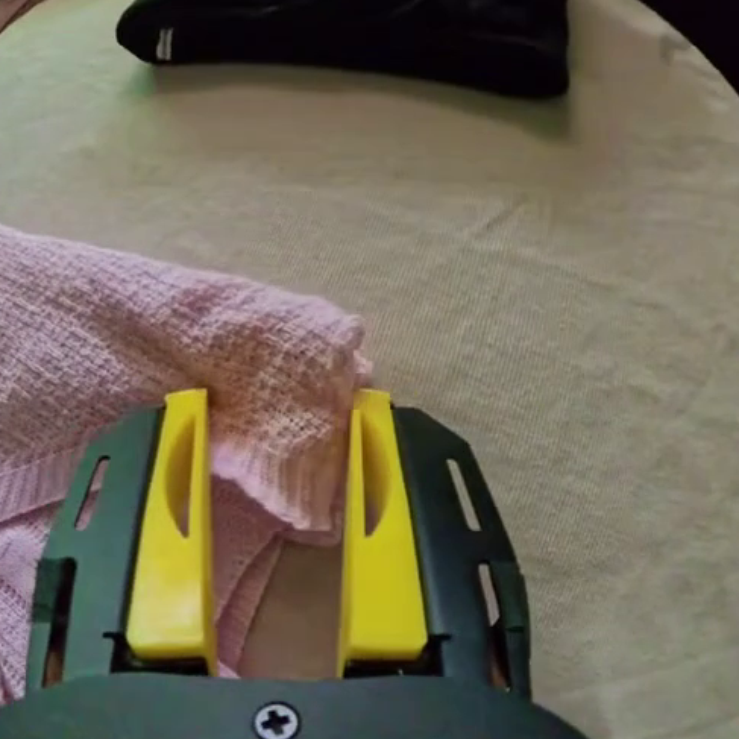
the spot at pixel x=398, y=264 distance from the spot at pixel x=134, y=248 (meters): 0.139
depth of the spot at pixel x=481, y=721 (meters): 0.044
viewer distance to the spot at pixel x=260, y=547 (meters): 0.152
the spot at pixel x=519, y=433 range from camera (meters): 0.166
